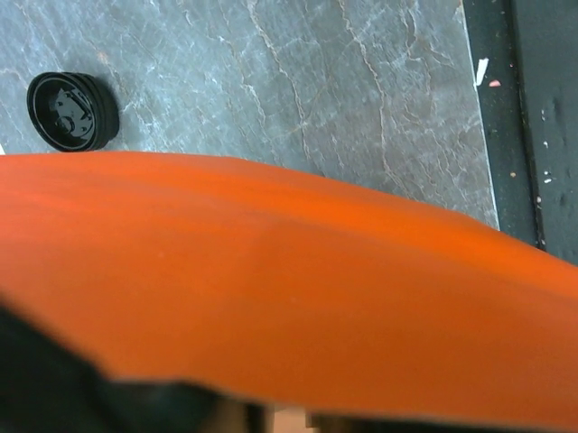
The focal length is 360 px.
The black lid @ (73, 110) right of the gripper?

no

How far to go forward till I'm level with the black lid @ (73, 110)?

27.6 cm

